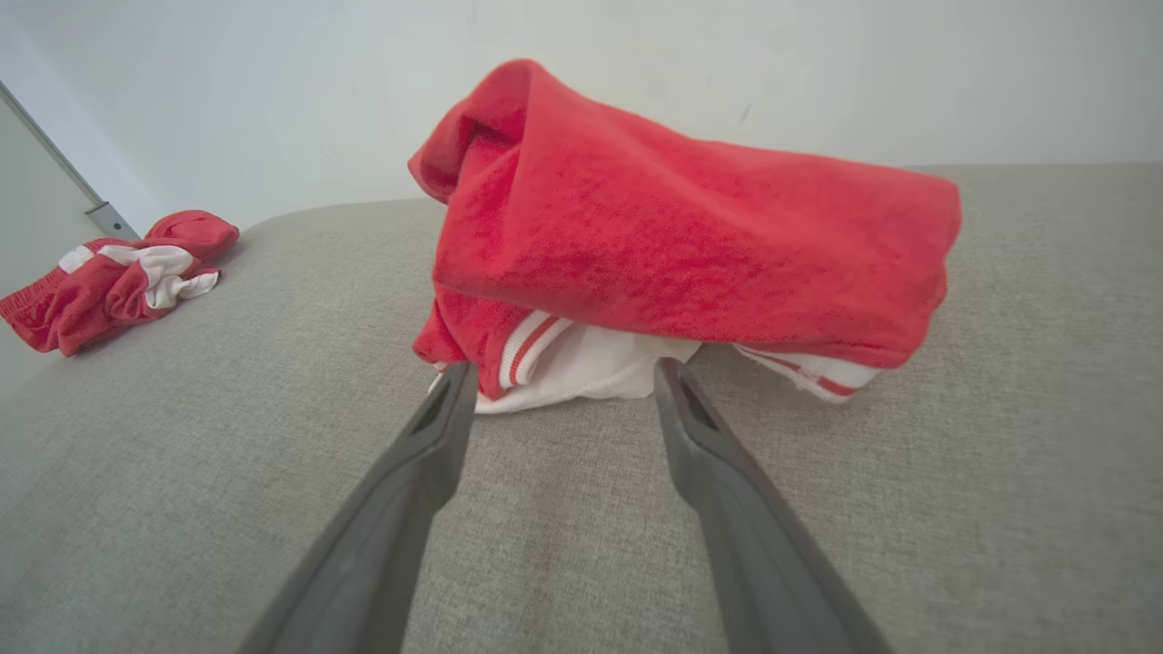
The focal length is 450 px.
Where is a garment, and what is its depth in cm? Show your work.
Pixel: (691, 236)
Endpoints: (440, 238), (959, 225)
Span in the image = √((959 − 440)² + (238 − 225)²) = 519 px
True span ≈ 12.9 cm
Distance = focal length × true span ÷ span in the image = 450 × 12.9 ÷ 519 = 11.2 cm
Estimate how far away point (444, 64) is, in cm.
48.9
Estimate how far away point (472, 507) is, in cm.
15.3
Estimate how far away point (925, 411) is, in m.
0.136
